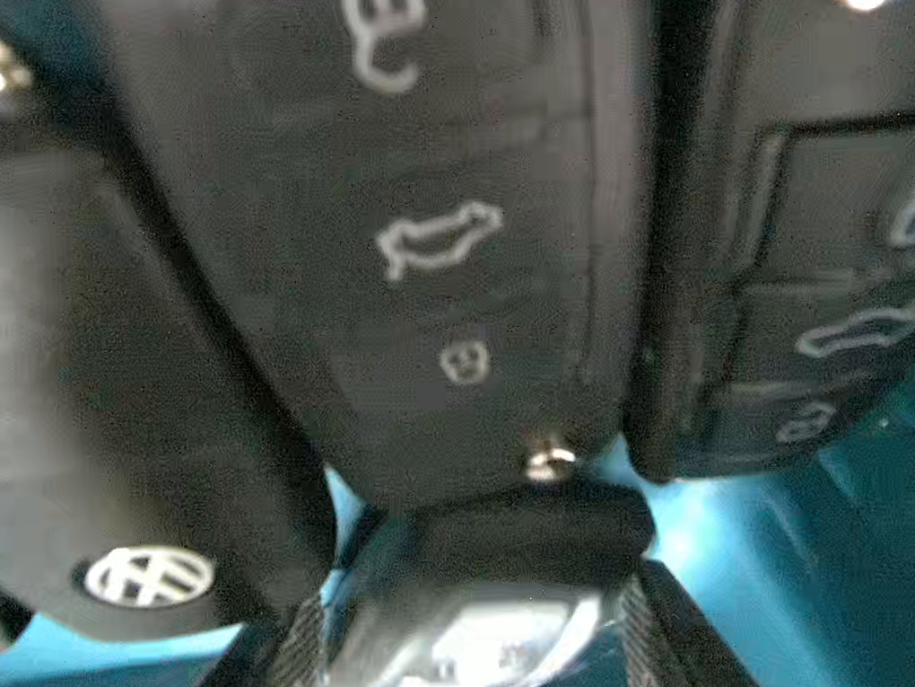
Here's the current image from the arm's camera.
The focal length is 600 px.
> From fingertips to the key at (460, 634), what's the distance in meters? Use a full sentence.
Right now, the key at (460, 634) is 0.028 meters from the gripper tips.
